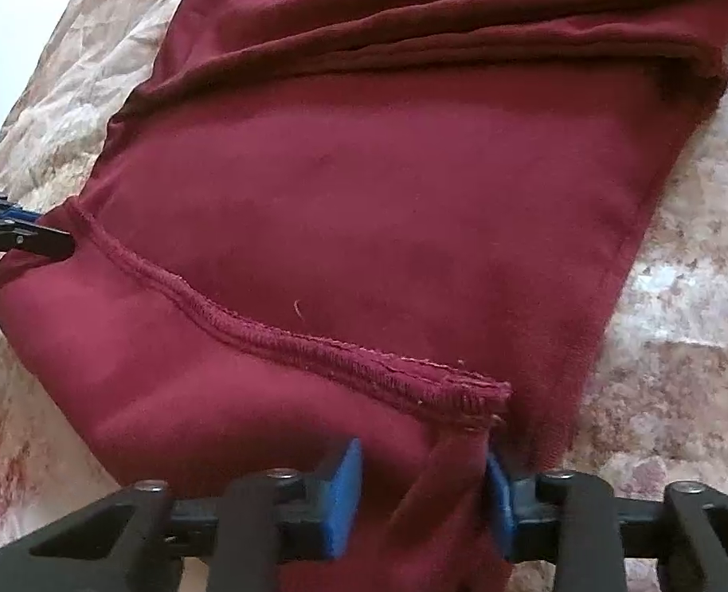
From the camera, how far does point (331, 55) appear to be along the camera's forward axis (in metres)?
0.30

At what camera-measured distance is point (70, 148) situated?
46.8 cm

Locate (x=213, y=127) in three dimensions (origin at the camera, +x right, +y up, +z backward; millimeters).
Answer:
(-93, 102, -340)

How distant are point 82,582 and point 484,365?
0.14m

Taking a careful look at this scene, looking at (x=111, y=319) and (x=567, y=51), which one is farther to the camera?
(x=111, y=319)

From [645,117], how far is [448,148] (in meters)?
0.08

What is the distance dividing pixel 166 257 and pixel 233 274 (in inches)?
2.44

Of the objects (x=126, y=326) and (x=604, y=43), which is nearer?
(x=604, y=43)

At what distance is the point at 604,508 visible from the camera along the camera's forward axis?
80 millimetres

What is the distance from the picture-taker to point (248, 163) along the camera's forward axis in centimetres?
30.0

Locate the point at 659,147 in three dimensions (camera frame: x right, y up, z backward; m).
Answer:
(0.102, 0.053, -0.182)

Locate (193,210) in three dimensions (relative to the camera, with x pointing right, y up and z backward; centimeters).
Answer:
(-9.3, 4.6, -30.6)

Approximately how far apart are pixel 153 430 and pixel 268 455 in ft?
0.15

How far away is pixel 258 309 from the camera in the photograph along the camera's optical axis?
0.23 meters

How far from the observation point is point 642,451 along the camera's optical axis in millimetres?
148

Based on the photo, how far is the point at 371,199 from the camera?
241mm

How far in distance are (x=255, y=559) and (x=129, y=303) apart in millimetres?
209

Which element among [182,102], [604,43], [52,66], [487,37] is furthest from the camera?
[52,66]

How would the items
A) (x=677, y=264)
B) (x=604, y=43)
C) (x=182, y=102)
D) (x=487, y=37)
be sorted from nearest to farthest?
(x=677, y=264) < (x=604, y=43) < (x=487, y=37) < (x=182, y=102)

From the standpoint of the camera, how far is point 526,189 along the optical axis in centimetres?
20.1

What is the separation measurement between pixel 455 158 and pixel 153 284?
152mm

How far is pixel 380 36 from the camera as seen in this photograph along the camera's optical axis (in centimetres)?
27.7

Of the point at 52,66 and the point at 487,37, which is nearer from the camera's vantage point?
the point at 487,37
